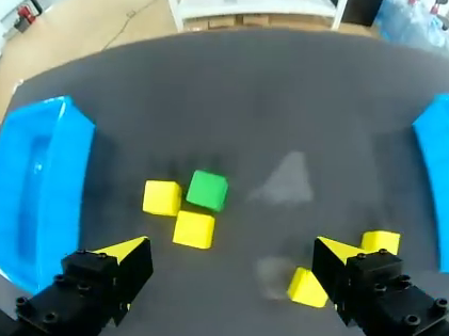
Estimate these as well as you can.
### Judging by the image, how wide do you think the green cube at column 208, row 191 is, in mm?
35 millimeters

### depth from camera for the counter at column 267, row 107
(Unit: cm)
25.9 centimeters

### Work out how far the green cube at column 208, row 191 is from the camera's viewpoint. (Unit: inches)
7.9 inches

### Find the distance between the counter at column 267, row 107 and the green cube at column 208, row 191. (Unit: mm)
124 millimeters

